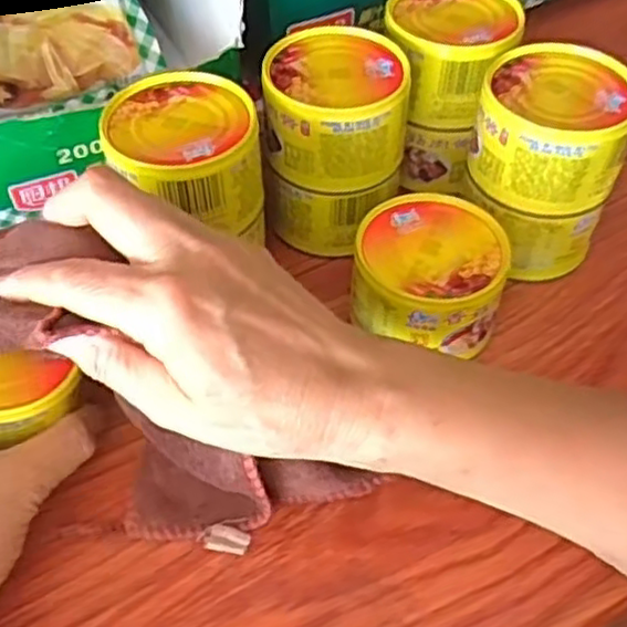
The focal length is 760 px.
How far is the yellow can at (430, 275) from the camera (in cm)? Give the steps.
Edges: (432, 193), (433, 350)
Physical size ≈ 7.7 cm
Apparent size = √((433 - 432)² + (350 - 193)²) = 157 px
Depth = focal length · physical size / apparent size = 760 · 7.7 / 157 = 37.3 cm
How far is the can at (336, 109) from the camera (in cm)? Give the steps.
Edges: (336, 26), (336, 193)
Physical size ≈ 8.5 cm
Apparent size = 193 - 26 = 167 px
Depth = focal length · physical size / apparent size = 760 · 8.5 / 167 = 38.7 cm
